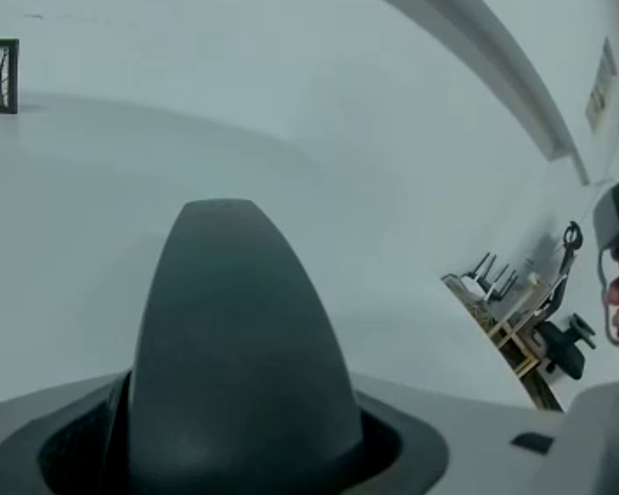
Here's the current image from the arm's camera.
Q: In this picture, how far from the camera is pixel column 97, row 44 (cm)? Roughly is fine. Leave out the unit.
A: 43
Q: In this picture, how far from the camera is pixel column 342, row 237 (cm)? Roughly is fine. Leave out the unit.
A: 34
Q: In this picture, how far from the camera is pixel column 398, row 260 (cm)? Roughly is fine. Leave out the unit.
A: 36
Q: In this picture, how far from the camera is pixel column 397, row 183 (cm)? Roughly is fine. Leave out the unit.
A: 107
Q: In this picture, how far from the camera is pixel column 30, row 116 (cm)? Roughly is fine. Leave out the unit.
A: 27
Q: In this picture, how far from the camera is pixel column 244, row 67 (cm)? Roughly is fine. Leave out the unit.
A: 63
